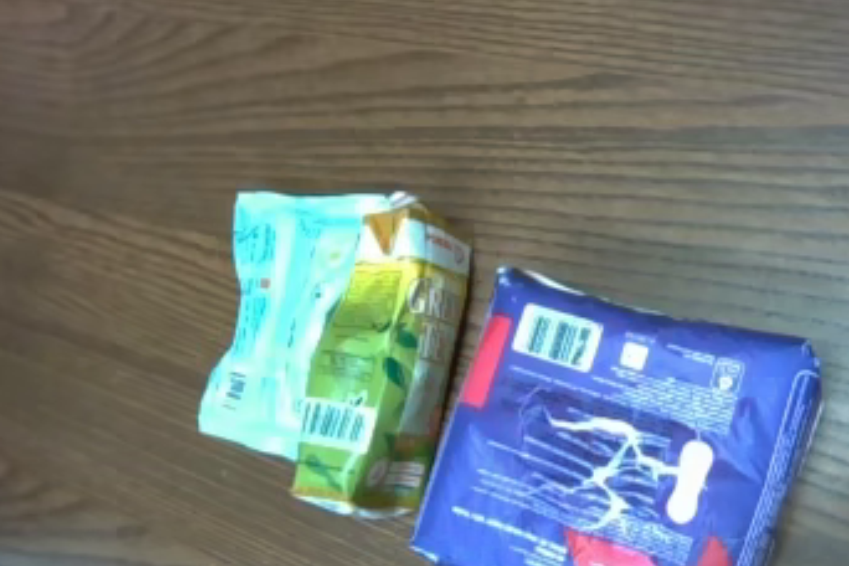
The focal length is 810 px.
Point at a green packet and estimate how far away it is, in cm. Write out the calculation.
Location: (390, 333)
Opposite edges: (351, 512), (413, 203)
Size in the image = √((413 - 351)² + (512 - 203)²) = 315 px
True size ≈ 13.4 cm
Distance = focal length × true size / size in the image = 810 × 13.4 / 315 = 34.5 cm
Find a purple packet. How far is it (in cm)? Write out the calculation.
Location: (631, 420)
Opposite edges: (454, 408), (777, 515)
Size in the image = √((777 - 454)² + (515 - 408)²) = 340 px
True size ≈ 12.6 cm
Distance = focal length × true size / size in the image = 810 × 12.6 / 340 = 30.0 cm
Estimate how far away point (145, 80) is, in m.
0.475
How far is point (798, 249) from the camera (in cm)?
33.2
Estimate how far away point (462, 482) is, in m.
0.314
